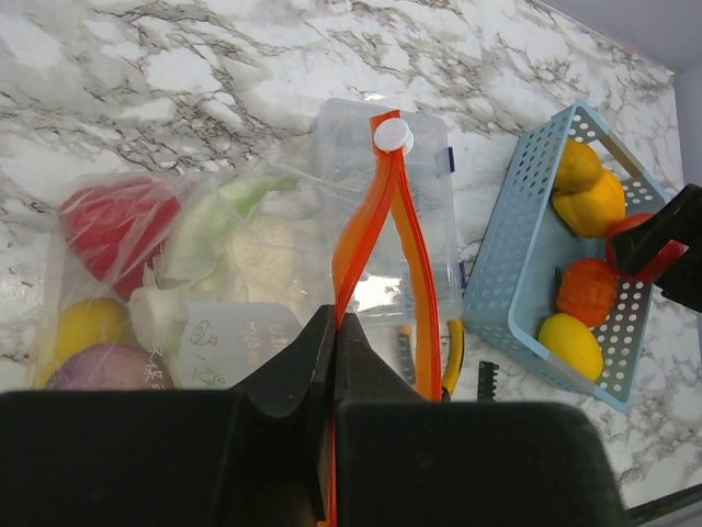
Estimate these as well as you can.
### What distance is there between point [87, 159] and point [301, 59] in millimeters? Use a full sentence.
The 3D distance between point [87, 159] and point [301, 59] comes to 212 millimeters.

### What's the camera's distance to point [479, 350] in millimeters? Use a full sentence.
From the viewpoint of this photo, point [479, 350] is 478 millimeters away.

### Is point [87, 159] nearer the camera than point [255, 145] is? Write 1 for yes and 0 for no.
1

